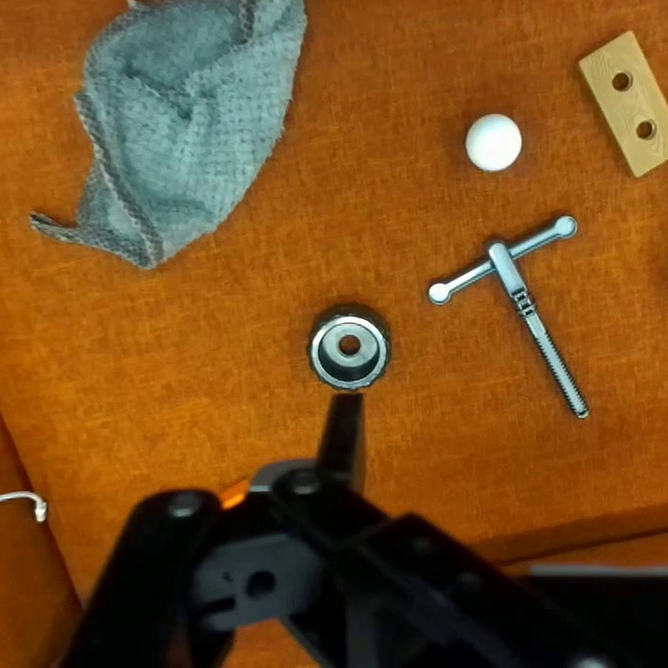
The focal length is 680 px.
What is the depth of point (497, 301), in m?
0.495
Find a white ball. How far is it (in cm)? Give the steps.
Position in the image: (494, 135)
Edge pixels: (473, 162), (513, 122)
Size in pixels = √((513 − 473)² + (162 − 122)²) = 57 px
True size ≈ 3.6 cm
Depth = focal length × true size ÷ size in pixels = 680 × 3.6 ÷ 57 = 42.9 cm
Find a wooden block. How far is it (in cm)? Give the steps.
Position in the image: (617, 72)
Edge pixels: (604, 46), (662, 163)
Size in pixels = √((662 − 604)² + (163 − 46)²) = 131 px
True size ≈ 8.7 cm
Depth = focal length × true size ÷ size in pixels = 680 × 8.7 ÷ 131 = 45.2 cm
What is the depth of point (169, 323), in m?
0.487
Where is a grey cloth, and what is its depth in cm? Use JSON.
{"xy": [192, 58], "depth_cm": 43.6}
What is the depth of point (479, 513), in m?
0.543
